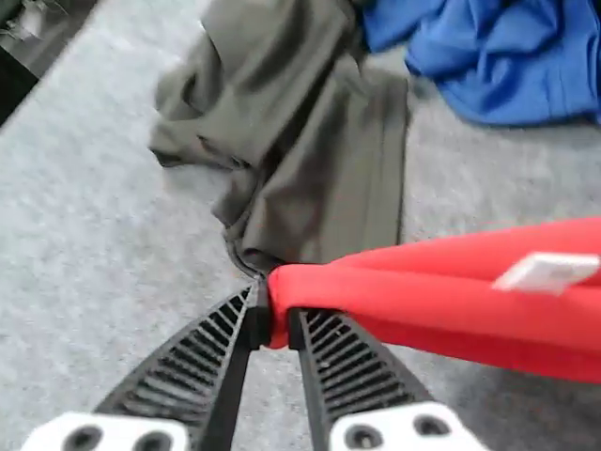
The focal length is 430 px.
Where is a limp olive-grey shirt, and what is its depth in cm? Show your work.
Position in the image: (311, 161)
Edges: (151, 138), (406, 138)
Size in the image = 406 - 151 = 255 px
Physical size: about 14.7 cm
Depth = focal length * physical size / size in the image = 430 * 14.7 / 255 = 24.8 cm
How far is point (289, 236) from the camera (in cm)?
22.0
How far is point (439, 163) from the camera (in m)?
0.224
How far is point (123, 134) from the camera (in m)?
0.307
